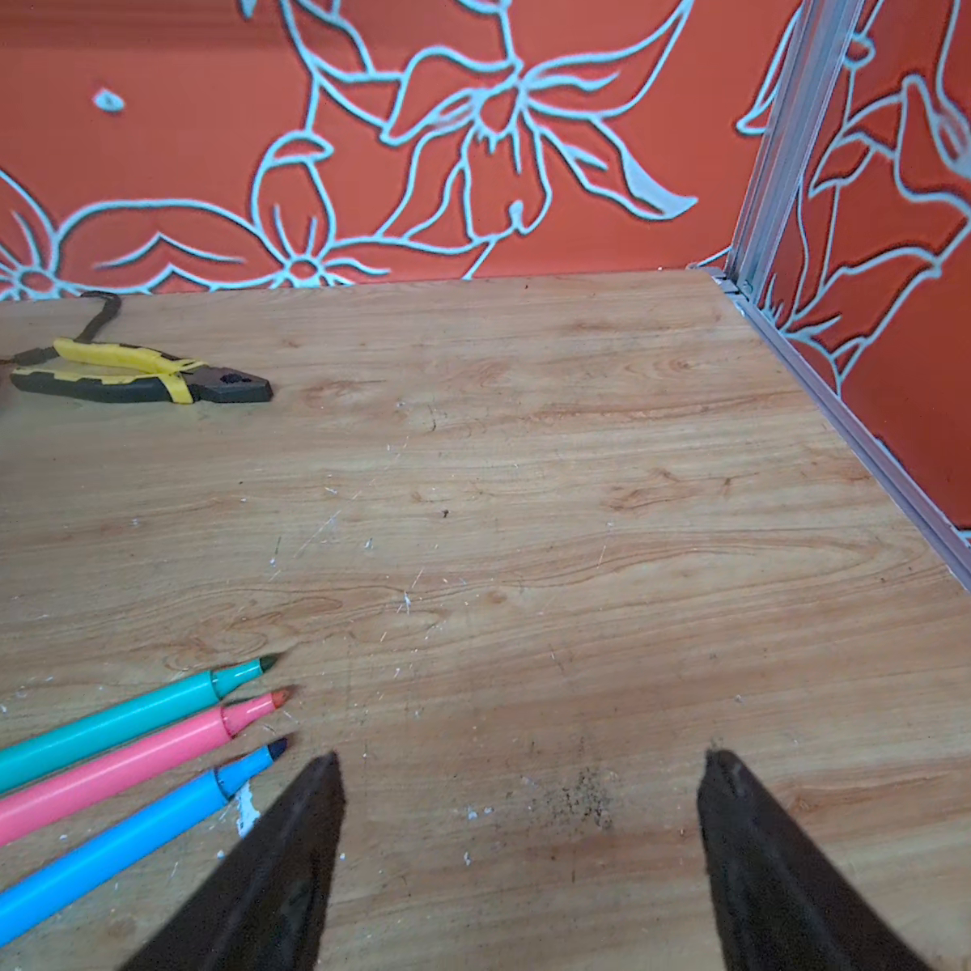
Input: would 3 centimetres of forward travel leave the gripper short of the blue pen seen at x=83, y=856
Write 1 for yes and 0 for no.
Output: 1
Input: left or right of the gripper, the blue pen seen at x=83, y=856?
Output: Left.
